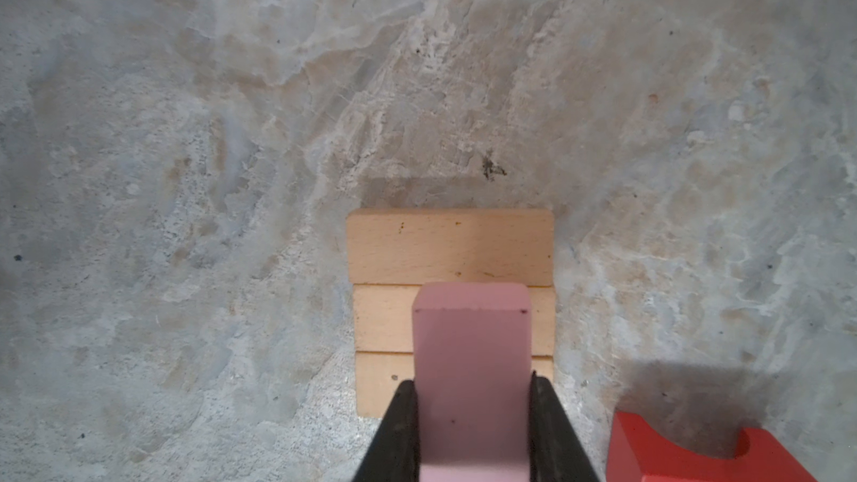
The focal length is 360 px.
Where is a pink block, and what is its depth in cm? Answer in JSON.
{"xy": [471, 321], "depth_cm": 9.0}
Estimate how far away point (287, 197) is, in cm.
14.5
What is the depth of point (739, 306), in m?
0.140
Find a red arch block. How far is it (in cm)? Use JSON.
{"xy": [649, 465], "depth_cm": 12.2}
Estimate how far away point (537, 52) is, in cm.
13.4
